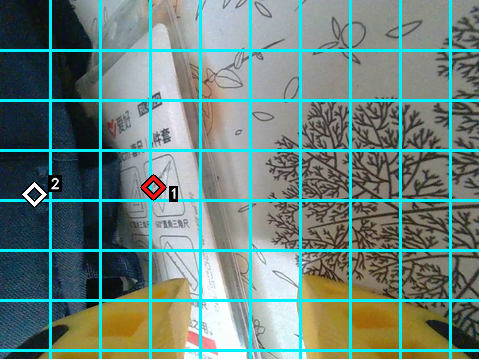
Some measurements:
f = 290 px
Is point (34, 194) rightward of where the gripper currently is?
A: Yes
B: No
B: No
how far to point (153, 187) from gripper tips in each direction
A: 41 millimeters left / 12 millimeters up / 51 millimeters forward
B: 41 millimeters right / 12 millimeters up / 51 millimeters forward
A: 41 millimeters left / 12 millimeters up / 51 millimeters forward
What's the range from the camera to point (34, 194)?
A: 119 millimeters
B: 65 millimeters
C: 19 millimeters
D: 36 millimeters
A: 119 millimeters
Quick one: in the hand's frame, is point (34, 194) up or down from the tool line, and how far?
16 millimeters up
